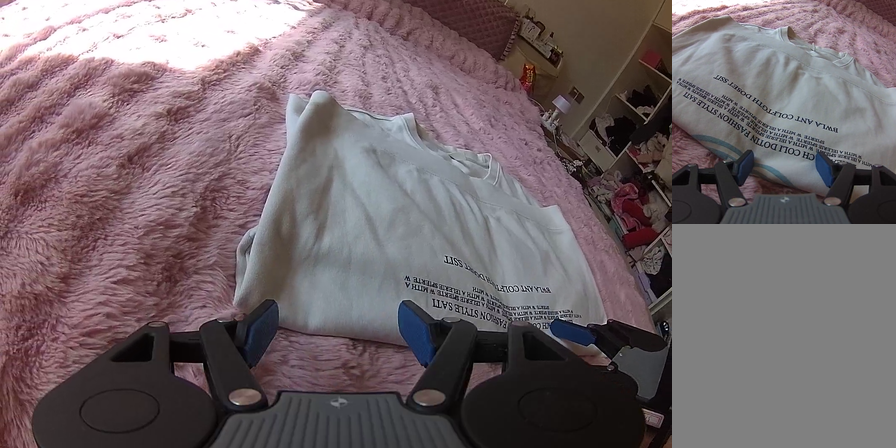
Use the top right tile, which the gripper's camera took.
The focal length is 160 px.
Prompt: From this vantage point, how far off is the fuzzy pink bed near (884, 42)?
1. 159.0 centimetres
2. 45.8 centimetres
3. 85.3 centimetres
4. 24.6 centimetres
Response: 3

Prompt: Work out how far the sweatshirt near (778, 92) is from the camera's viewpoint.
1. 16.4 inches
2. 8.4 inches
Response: 2

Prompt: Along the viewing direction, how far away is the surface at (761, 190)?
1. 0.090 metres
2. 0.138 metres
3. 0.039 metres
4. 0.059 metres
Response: 2

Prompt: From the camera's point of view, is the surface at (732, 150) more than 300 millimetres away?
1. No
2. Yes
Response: 1

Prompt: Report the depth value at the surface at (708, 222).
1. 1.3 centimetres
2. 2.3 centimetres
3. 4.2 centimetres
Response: 3

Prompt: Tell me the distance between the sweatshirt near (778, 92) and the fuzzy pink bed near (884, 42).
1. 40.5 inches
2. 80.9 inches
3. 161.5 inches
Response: 1

